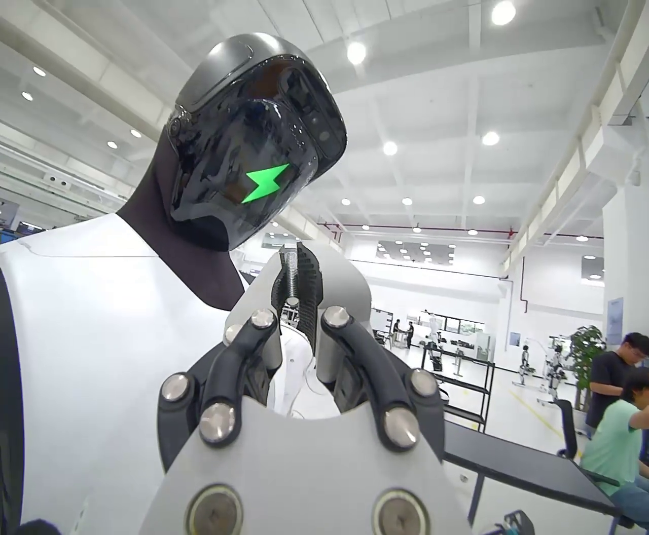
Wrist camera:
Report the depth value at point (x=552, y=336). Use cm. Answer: 471.1 cm.
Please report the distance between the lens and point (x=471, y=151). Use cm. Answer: 420.1 cm.
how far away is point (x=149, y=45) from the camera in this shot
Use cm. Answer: 346.4 cm.
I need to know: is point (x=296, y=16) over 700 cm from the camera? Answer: No.
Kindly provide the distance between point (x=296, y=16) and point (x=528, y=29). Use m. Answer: 2.820 m.
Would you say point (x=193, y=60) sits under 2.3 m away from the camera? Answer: No.
